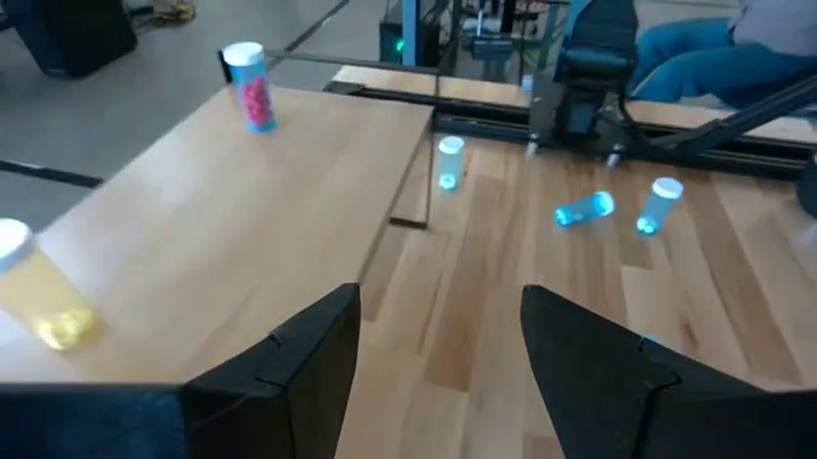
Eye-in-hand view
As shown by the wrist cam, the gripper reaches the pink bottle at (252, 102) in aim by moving up.
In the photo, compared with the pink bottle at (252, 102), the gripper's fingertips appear lower.
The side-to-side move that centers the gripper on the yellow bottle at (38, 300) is 7 in to the left.
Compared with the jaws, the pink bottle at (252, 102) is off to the left.
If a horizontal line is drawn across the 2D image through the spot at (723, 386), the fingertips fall above it.
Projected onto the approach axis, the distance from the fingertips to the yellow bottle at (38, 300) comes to 2 in.
